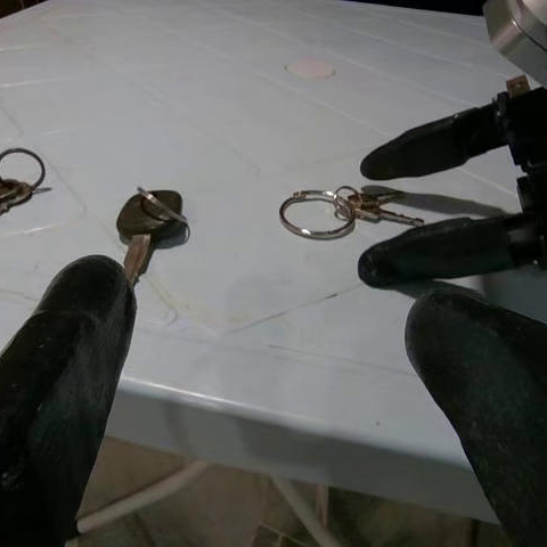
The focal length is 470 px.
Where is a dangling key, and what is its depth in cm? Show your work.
Location: (147, 225)
Edges: (122, 239), (187, 228)
Span in the image = √((187 − 122)² + (239 − 228)²) = 66 px
Actual span ≈ 3.3 cm
Distance = focal length × actual span ÷ span in the image = 470 × 3.3 ÷ 66 = 23.5 cm
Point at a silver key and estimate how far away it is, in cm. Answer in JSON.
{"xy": [3, 190], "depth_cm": 26.2}
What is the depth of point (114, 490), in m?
0.847
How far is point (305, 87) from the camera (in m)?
0.422
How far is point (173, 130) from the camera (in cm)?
33.9
